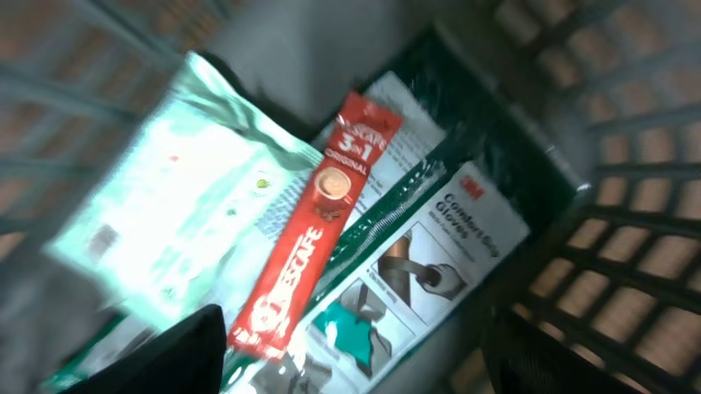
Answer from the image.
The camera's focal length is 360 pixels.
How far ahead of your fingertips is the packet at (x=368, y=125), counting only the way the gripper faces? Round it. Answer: 0.13 meters
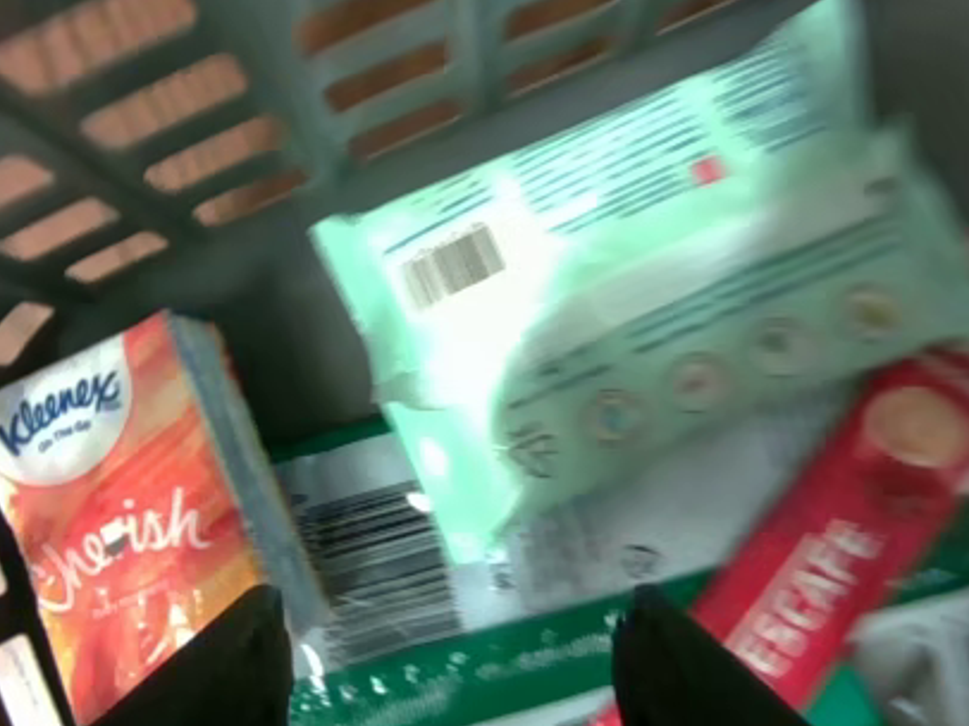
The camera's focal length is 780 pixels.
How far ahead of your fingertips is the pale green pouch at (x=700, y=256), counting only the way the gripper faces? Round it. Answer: 0.09 meters
